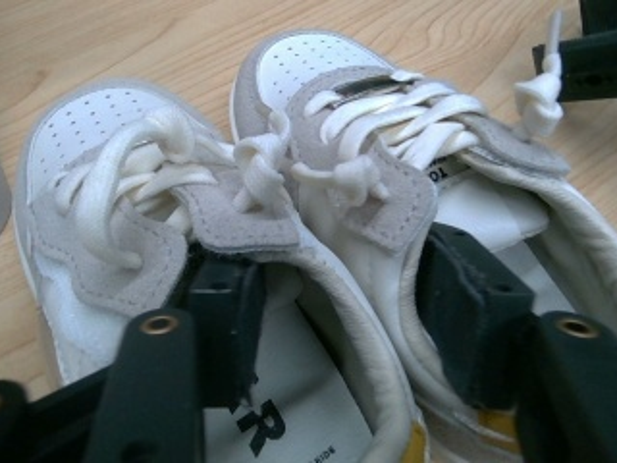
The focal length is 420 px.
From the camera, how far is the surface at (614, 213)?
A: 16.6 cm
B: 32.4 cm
A: 16.6 cm

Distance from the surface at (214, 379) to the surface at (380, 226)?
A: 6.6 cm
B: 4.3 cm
B: 4.3 cm

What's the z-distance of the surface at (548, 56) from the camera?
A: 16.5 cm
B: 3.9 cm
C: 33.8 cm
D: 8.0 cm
A: 16.5 cm

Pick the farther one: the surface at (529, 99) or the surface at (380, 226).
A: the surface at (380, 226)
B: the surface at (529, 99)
B: the surface at (529, 99)

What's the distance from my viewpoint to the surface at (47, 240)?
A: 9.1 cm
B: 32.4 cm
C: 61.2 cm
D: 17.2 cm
A: 9.1 cm

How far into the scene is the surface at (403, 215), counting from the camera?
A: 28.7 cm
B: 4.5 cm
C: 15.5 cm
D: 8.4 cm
D: 8.4 cm

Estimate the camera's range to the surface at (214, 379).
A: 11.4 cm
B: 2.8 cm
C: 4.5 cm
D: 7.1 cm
D: 7.1 cm

